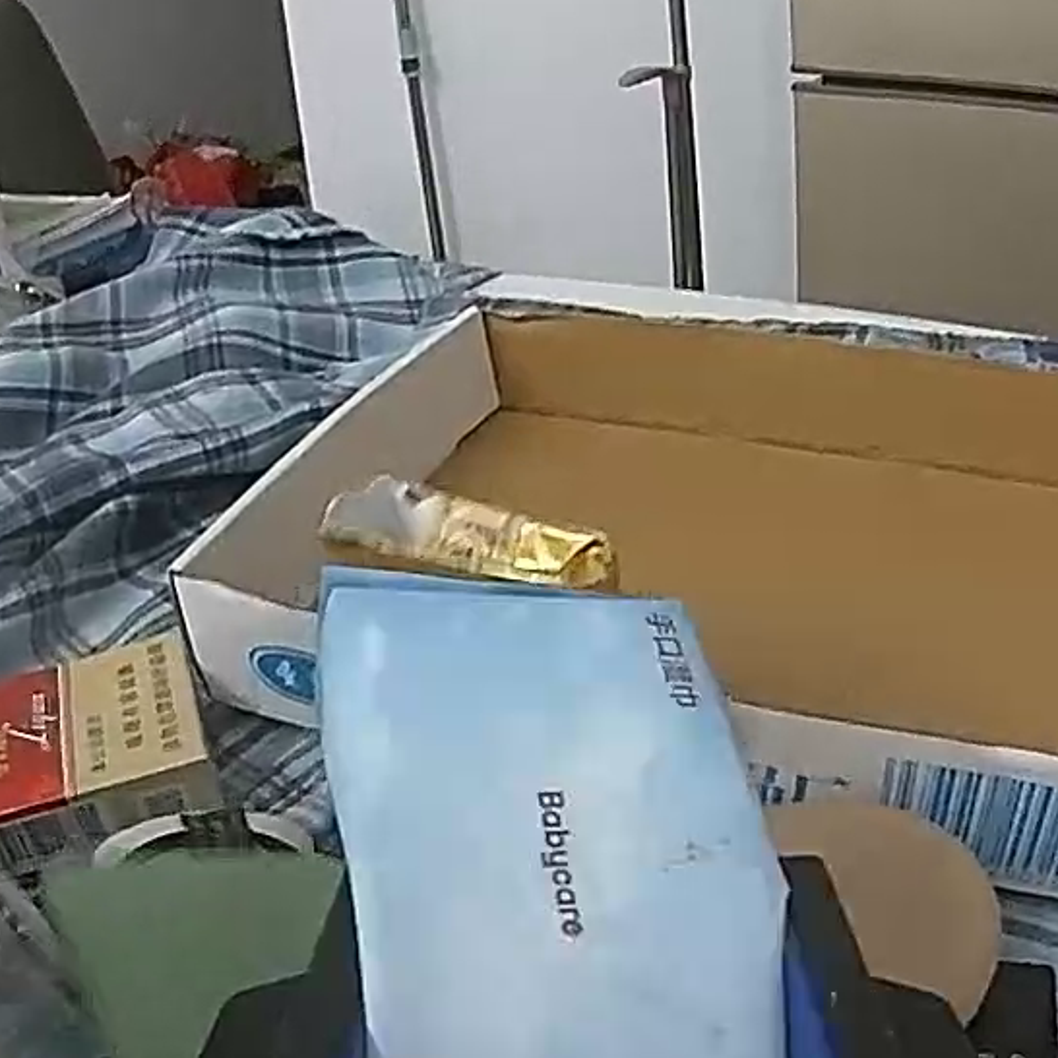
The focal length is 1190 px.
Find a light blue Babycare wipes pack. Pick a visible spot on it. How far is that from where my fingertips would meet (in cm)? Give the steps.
Where the fingertips would meet: at (580, 909), depth ≈ 12.9 cm
Light blue Babycare wipes pack: at (570, 892), depth ≈ 10.5 cm
Forward = object depth - fingertip depth = 10.5 - 12.9 = -2.4 cm
Right of the fingertips ≈ -0.1 cm
Down from the fingertips ≈ -0.9 cm
Distance = √(forward² + right² + down²) = √((-2.4)² + (-0.1)² + (-0.9)²) = 2.6 cm
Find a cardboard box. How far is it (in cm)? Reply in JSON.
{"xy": [936, 568], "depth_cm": 33.6}
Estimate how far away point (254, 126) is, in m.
3.414
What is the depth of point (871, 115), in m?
1.061
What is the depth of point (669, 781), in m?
0.115
